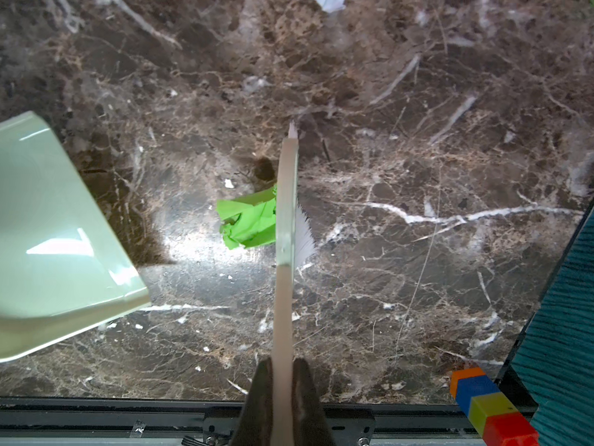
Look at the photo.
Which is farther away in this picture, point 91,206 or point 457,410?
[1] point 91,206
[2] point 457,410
[2]
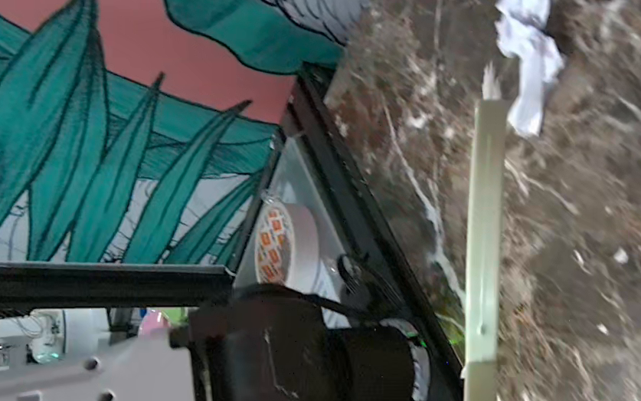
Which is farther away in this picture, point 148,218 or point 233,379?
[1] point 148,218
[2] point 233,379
[1]
